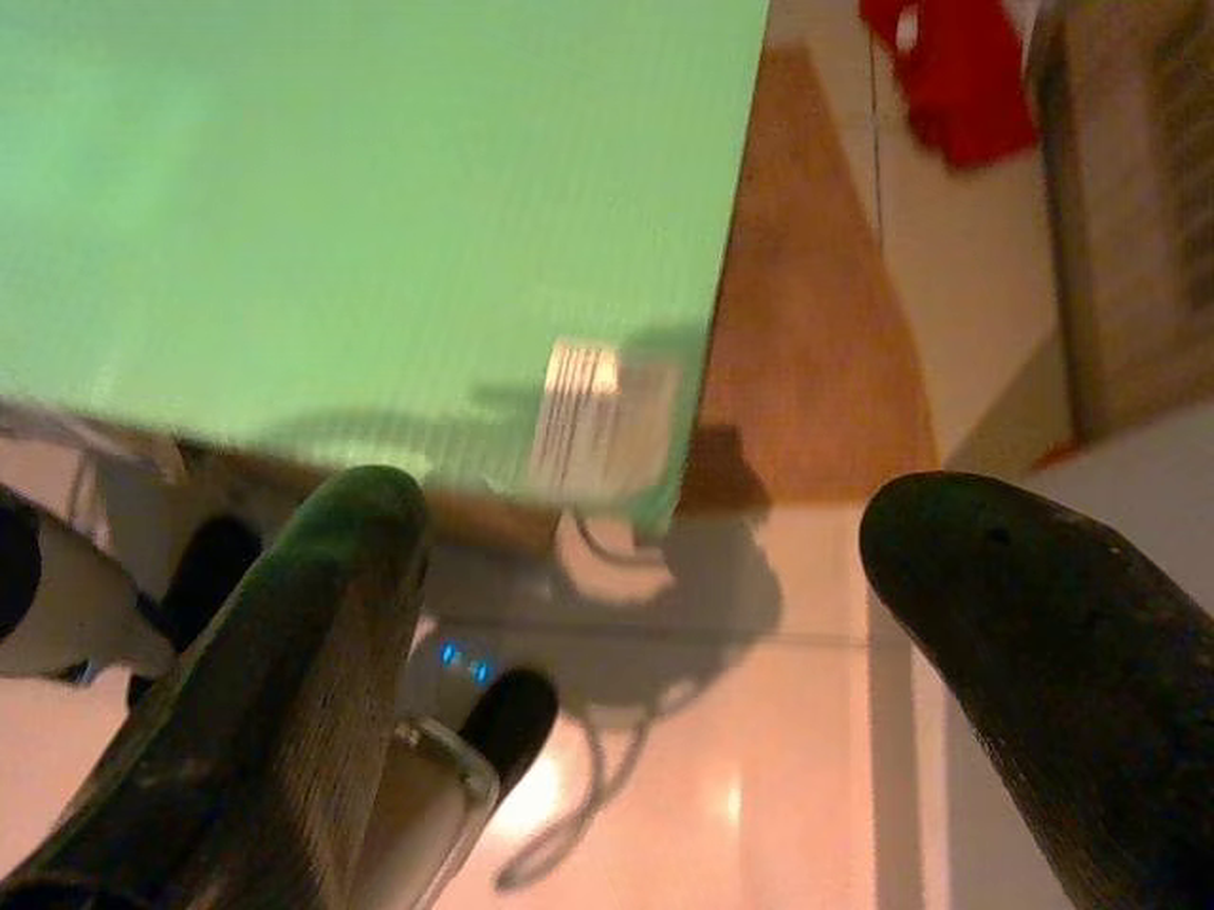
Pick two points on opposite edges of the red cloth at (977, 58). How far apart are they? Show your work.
Physical size ~ 11.8 cm
Opposite edges: (904, 92), (1018, 41)
Size in the image = sqrt((1018 - 904)**2 + (92 - 41)**2) = 125 px
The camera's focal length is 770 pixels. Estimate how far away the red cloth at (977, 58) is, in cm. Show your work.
Depth = focal length * physical size / size in the image = 770 * 11.8 / 125 = 72.7 cm
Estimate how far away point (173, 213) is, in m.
0.16
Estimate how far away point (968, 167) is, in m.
0.78
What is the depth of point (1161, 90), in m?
0.58
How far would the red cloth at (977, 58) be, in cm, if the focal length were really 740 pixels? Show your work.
Depth = focal length * physical size / size in the image = 740 * 11.8 / 125 = 69.9 cm
